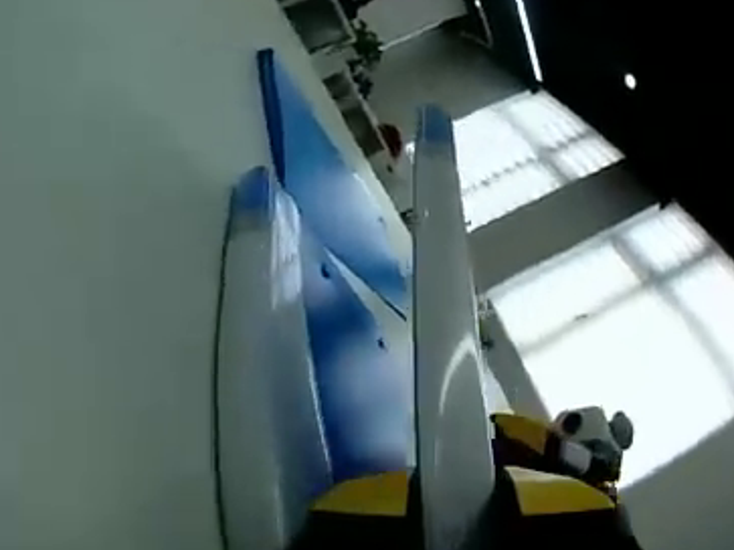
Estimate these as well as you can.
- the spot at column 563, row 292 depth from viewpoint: 291.4 centimeters
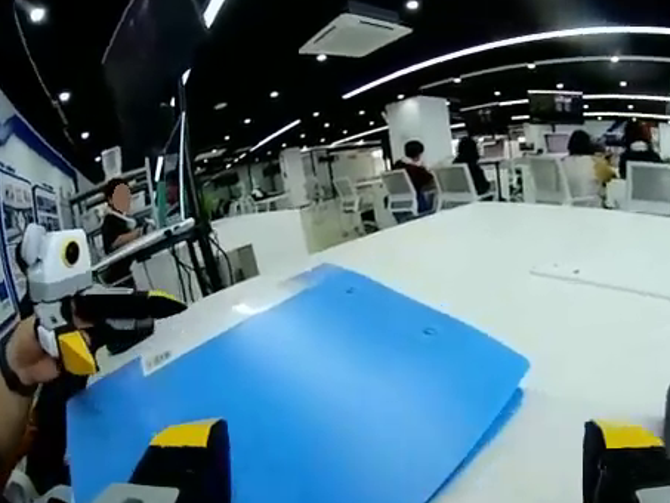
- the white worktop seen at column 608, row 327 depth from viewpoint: 20.1 centimeters
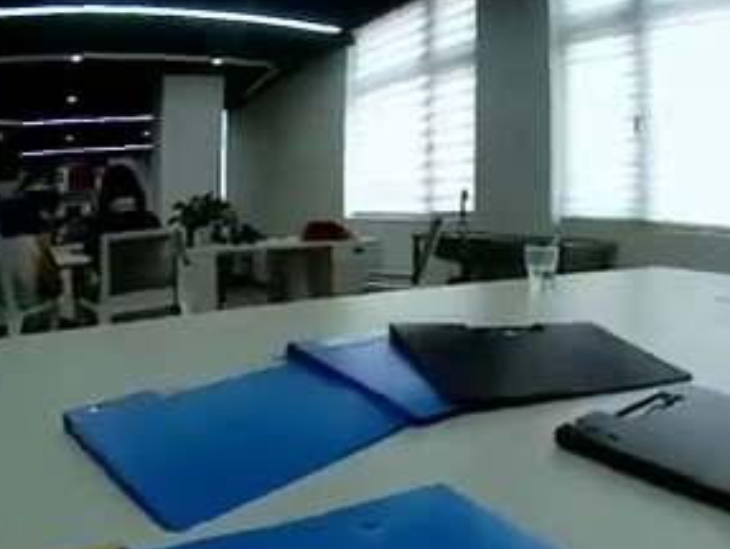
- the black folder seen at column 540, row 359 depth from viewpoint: 62.9 centimeters
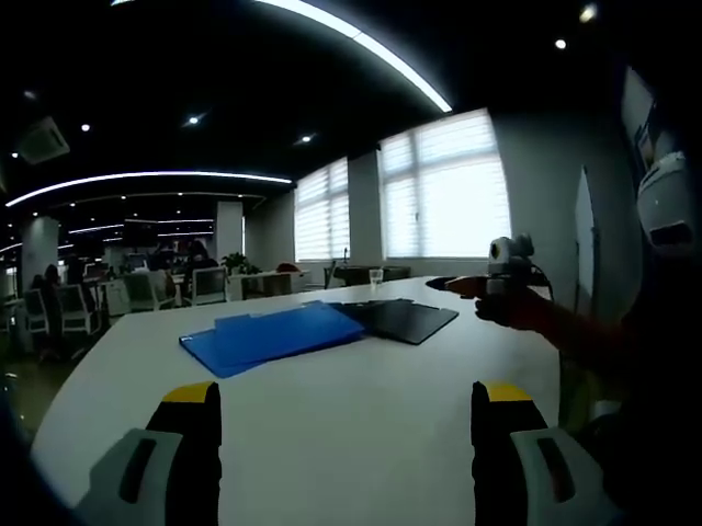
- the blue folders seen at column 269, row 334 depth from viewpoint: 49.6 centimeters
